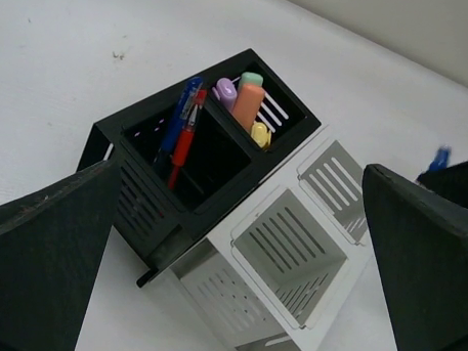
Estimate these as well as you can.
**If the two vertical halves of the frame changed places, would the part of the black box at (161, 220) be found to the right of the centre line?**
yes

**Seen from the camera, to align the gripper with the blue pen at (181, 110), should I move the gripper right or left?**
left

